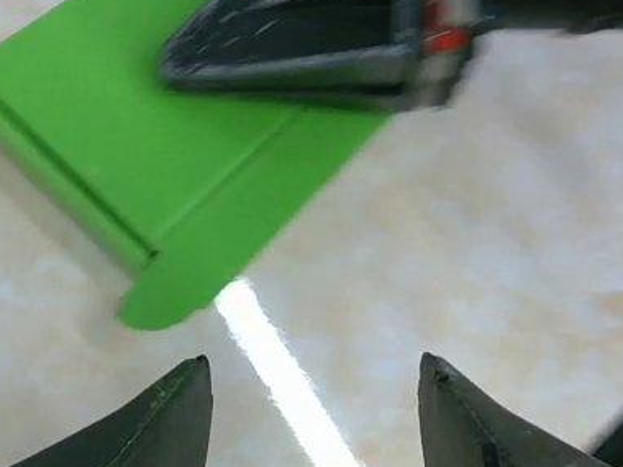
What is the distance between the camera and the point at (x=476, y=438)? approx. 3.7 in
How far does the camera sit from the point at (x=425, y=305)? approx. 10.7 in
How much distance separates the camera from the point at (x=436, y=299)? approx. 10.8 in
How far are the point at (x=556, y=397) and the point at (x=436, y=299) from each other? approx. 3.0 in
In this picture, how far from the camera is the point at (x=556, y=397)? approx. 11.3 in
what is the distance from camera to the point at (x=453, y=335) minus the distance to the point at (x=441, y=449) approx. 6.2 in
